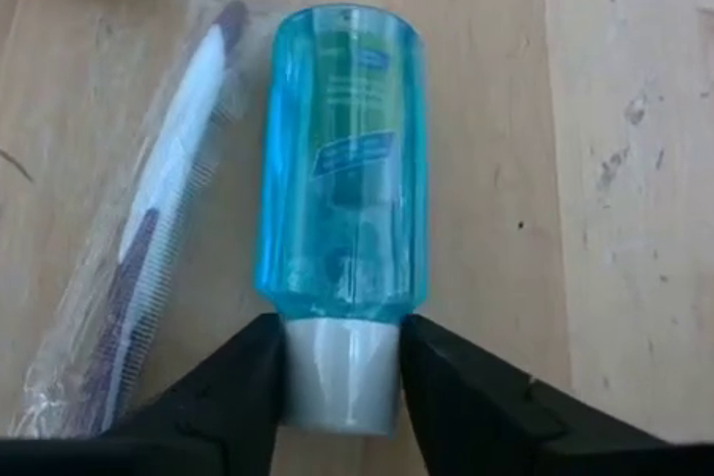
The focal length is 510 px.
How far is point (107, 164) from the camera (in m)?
0.10
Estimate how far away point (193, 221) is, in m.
0.10
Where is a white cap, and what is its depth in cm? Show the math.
Pixel: (341, 401)
Endpoints: (340, 432), (342, 318)
Size in pixels = sqrt((342 - 340)^2 + (432 - 318)^2) = 114 px
Actual size ≈ 1.9 cm
Distance from the camera = focal length * actual size / size in pixels = 510 * 1.9 / 114 = 8.5 cm
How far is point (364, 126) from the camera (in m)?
0.10
